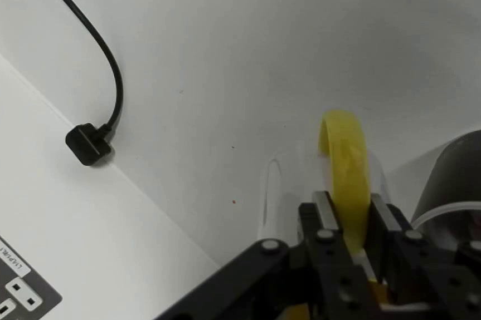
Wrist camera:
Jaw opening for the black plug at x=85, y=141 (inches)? About 2 inches.
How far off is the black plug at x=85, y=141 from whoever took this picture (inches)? About 19 inches.
